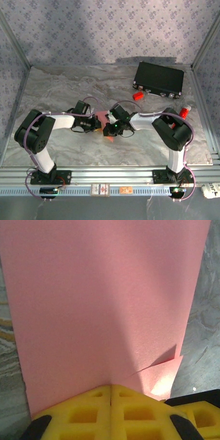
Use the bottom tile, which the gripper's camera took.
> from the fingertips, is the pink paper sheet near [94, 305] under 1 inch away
no
